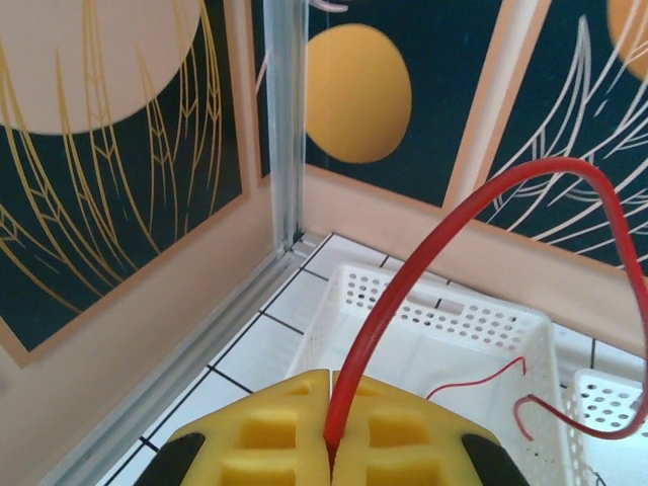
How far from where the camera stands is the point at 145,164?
39.5cm

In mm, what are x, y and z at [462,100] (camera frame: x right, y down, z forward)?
(159, -164, 452)

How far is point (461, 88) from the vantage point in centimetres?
44.5

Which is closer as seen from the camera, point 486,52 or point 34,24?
point 34,24

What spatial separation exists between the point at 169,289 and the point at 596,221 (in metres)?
0.507

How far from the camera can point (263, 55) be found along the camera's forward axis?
0.493 meters

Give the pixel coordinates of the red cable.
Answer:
[552,164]

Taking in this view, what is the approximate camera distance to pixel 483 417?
1.435ft

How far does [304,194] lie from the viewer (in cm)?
65.7

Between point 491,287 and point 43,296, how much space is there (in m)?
0.538

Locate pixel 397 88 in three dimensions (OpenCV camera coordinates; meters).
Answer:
(0.091, -0.189, 0.481)

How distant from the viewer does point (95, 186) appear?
35.5cm

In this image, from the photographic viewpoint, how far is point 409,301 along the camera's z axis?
500 millimetres

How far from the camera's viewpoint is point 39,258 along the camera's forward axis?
33.3 cm

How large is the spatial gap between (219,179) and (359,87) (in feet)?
0.696

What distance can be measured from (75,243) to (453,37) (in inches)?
16.77

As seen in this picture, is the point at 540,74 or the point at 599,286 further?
the point at 599,286

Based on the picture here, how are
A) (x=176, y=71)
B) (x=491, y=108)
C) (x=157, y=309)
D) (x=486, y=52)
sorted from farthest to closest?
(x=157, y=309) > (x=491, y=108) > (x=486, y=52) > (x=176, y=71)
